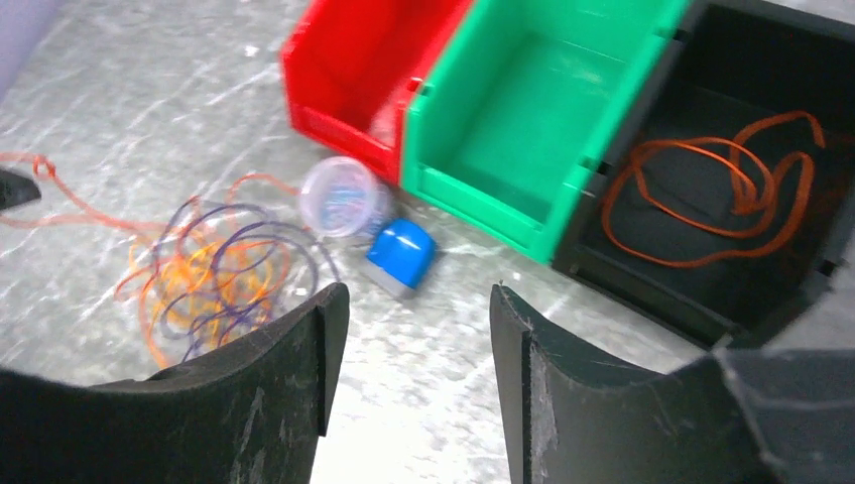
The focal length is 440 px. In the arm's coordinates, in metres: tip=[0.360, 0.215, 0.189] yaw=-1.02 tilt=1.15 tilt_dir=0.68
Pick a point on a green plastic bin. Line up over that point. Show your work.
Green plastic bin: at (520, 105)
Where the gripper would land: (495, 328)
Gap right in the image ≈ 0.027 m
Gap up in the image ≈ 0.174 m
Image right, in the arm's axes = (cos(yaw), sin(yaw)) = (cos(-1.02), sin(-1.02)) = (0.523, -0.852)
Image up, in the arm's axes = (-sin(yaw), cos(yaw)) = (0.852, 0.523)
Move = gap right * image right + gap up * image up = 0.027 * (0.523, -0.852) + 0.174 * (0.852, 0.523) = (0.162, 0.068) m
Target = tip + move = (0.360, 0.215) + (0.162, 0.068) = (0.522, 0.283) m
Length of the move = sqrt(0.162^2 + 0.068^2) = 0.176 m
Lined up to begin with (within 0.02 m)? 0.176 >= 0.02, so no
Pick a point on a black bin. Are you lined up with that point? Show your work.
Black bin: at (758, 59)
Where the gripper would land: (495, 328)
Gap right in the image ≈ 0.172 m
Gap up in the image ≈ 0.155 m
Image right, in the arm's axes = (cos(yaw), sin(yaw)) = (cos(-1.02), sin(-1.02)) = (0.523, -0.852)
Image up, in the arm's axes = (-sin(yaw), cos(yaw)) = (0.852, 0.523)
Move = gap right * image right + gap up * image up = 0.172 * (0.523, -0.852) + 0.155 * (0.852, 0.523) = (0.222, -0.065) m
Target = tip + move = (0.360, 0.215) + (0.222, -0.065) = (0.582, 0.150) m
Length of the move = sqrt(0.222^2 + (-0.065)^2) = 0.231 m
Lined up (within 0.02 m)? 0.231 >= 0.02, so no
